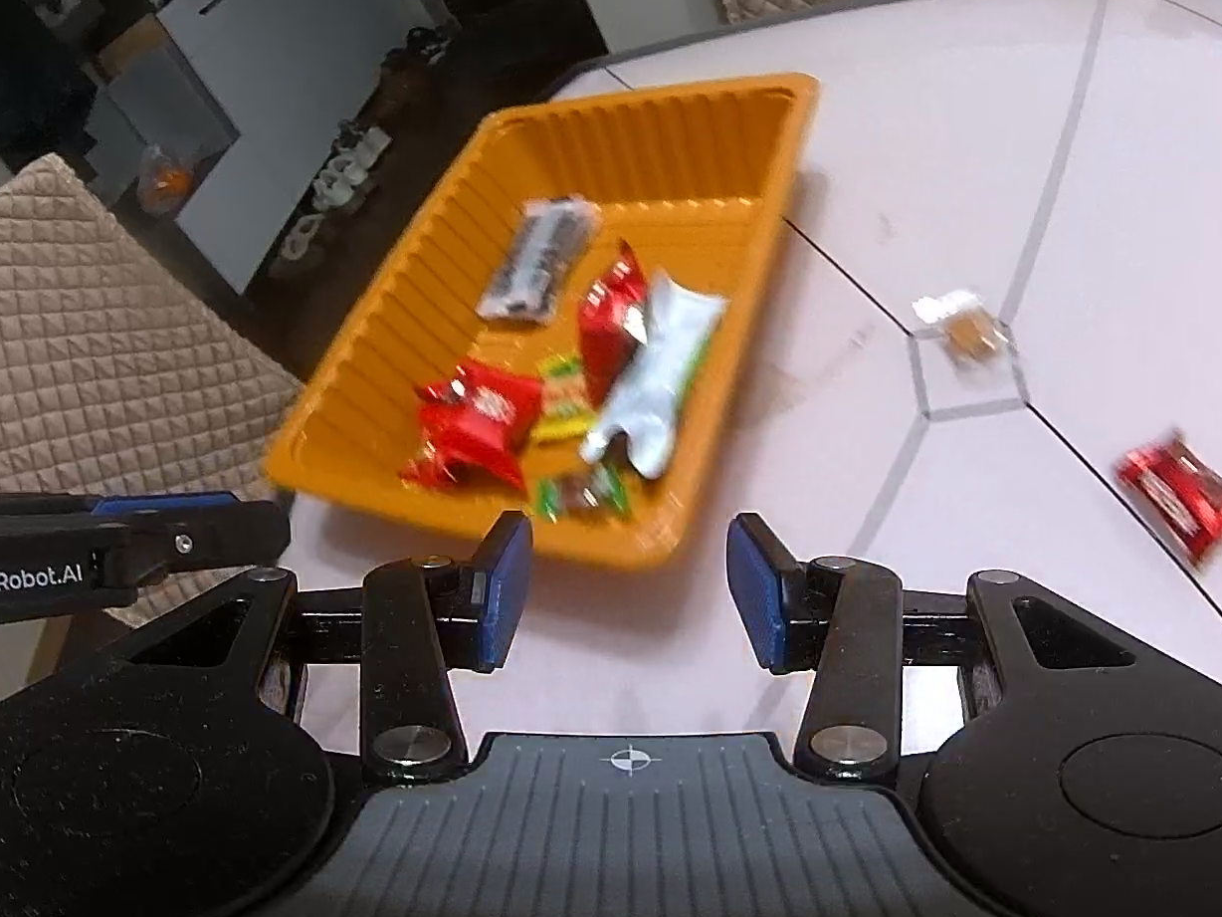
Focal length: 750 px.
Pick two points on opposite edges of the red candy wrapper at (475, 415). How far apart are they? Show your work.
Physical span: about 5.9 cm
Edge pixels: (462, 480), (486, 365)
Span in pixels = sqrt((486 - 462)^2 + (480 - 365)^2) = 117 px
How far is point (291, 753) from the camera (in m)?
0.052
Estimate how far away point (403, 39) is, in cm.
282.1
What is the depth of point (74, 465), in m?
0.701
